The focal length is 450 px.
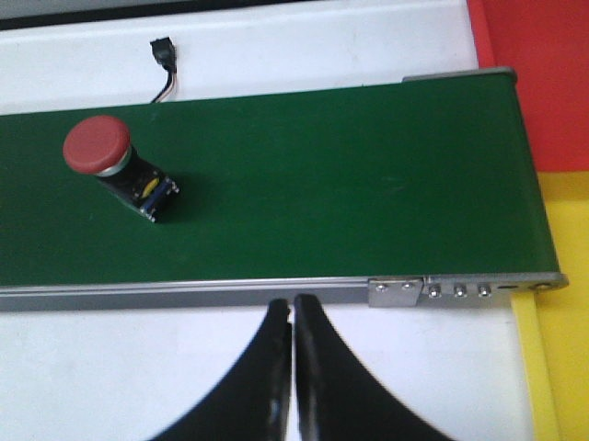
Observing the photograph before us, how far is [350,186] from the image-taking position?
0.302 meters

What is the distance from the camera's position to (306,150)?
320mm

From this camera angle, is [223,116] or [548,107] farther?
[548,107]

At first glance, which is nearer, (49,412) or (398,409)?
(398,409)

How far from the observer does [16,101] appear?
1.568ft

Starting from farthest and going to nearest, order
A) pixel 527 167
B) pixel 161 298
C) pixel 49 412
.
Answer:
pixel 49 412 → pixel 161 298 → pixel 527 167

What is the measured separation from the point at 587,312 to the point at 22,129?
44.2 cm

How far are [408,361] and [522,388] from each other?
7.2 cm

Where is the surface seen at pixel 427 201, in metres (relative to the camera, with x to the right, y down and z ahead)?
(0.087, -0.005, 0.290)

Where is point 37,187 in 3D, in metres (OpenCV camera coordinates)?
(-0.189, -0.016, 0.340)

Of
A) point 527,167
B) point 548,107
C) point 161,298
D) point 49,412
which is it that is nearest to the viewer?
point 527,167

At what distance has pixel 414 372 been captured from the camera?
0.311m

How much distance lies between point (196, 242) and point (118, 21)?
33.3 centimetres

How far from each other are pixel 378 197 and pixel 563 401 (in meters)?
0.174

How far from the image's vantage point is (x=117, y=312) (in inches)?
14.33

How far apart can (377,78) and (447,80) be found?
10.4 cm

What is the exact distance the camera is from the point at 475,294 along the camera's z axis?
10.79 inches

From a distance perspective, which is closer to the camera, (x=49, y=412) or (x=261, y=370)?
(x=261, y=370)

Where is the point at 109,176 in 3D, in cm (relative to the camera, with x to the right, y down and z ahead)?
(-10.5, -1.9, 26.2)

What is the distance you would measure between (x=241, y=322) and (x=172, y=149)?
0.141m

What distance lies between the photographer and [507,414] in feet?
0.956

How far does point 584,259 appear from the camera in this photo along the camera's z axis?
1.066ft

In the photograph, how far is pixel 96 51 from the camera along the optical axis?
49.1cm
